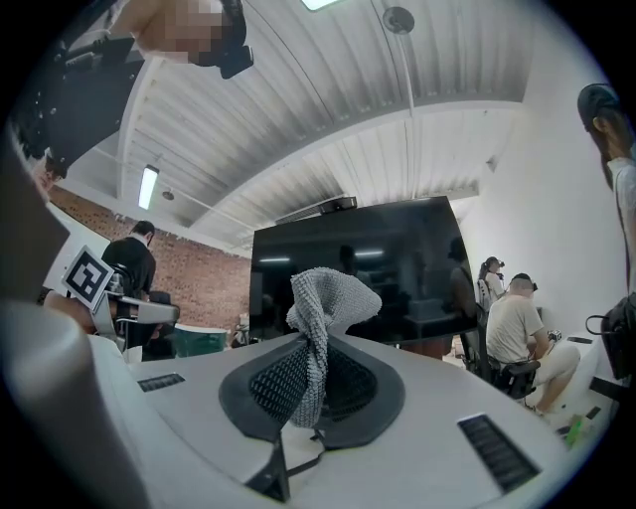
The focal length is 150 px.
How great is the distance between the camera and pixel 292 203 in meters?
3.085

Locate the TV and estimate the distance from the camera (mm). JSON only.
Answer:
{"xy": [357, 267], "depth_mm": 835}

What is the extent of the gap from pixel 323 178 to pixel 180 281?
4155 mm

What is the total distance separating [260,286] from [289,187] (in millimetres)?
2186

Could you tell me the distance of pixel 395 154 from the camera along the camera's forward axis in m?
1.914

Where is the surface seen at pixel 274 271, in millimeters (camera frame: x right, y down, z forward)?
(-294, 128, 1010)

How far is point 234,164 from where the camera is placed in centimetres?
205.3

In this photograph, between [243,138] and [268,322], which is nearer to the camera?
[268,322]

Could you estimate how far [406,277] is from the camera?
72.8 centimetres

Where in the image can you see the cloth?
[327,297]

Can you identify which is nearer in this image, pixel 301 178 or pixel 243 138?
pixel 243 138

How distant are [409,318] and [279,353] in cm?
82.5

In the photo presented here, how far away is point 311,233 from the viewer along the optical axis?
1001mm

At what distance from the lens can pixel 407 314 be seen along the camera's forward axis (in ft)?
2.222

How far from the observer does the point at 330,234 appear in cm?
95.1

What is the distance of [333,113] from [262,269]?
194.7 cm

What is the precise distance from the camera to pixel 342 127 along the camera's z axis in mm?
1445

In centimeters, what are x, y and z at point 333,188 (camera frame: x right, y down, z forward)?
(30.0, -122.5, 268.9)

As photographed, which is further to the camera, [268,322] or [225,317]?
[225,317]
